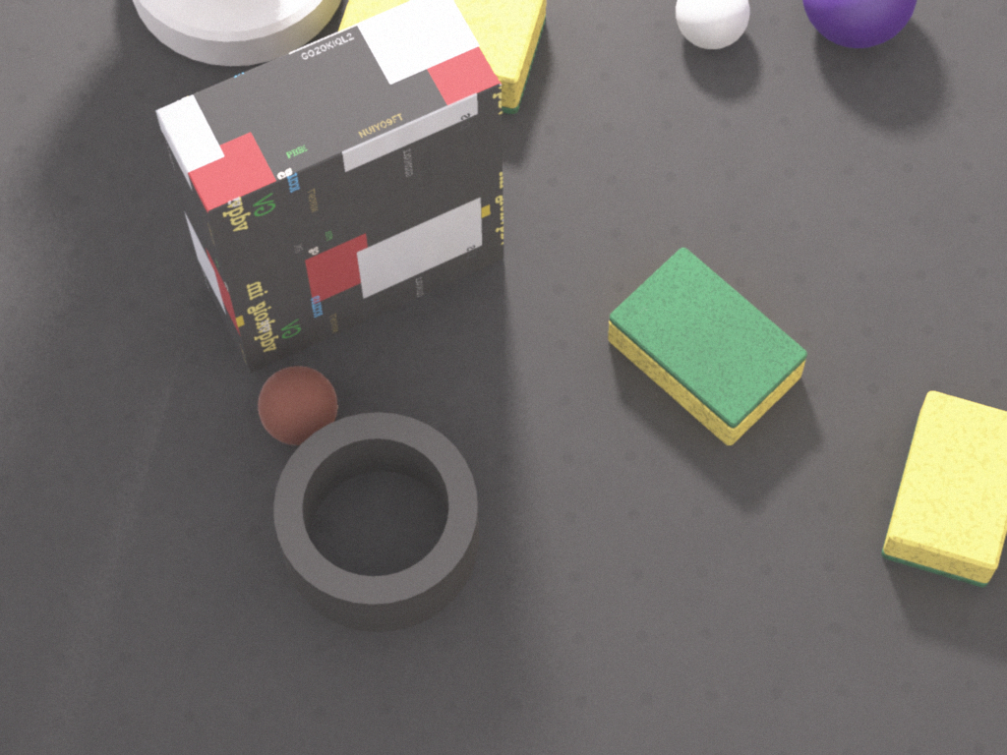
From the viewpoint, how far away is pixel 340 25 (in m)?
1.387

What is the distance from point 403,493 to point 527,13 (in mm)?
290

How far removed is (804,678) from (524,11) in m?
0.412

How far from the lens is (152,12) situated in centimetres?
135.4

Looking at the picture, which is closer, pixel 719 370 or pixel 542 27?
pixel 719 370

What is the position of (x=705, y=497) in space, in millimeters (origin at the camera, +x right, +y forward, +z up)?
(109, 1268, -65)

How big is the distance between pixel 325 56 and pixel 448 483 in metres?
0.230

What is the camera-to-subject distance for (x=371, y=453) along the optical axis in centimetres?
125.0

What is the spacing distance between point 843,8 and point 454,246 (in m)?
0.262

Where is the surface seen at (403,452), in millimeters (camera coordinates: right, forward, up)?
(-53, 1243, -40)

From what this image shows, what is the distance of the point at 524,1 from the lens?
4.423 ft

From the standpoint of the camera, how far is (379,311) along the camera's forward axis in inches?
51.45

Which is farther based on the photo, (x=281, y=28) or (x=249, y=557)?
(x=281, y=28)

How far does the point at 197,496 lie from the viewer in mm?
1270

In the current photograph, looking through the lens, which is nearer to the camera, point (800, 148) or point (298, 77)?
point (298, 77)

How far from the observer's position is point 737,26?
135.0cm

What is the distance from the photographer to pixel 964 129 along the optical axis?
4.451 ft
